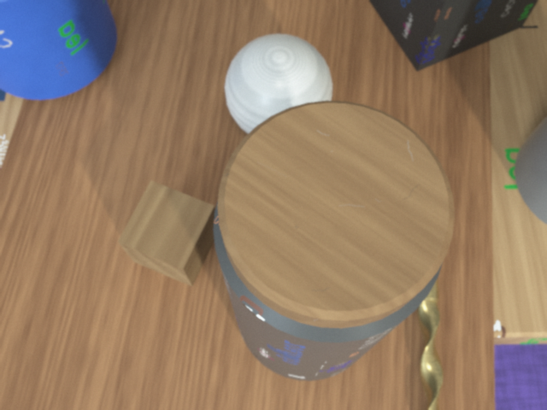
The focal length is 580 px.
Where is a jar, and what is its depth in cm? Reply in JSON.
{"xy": [329, 233], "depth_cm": 15.1}
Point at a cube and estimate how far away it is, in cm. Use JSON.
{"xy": [170, 233], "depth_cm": 27.2}
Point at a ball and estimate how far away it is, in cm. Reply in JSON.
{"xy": [274, 79], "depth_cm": 27.9}
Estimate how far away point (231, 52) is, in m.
0.350
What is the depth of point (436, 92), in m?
0.340
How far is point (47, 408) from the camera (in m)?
0.275
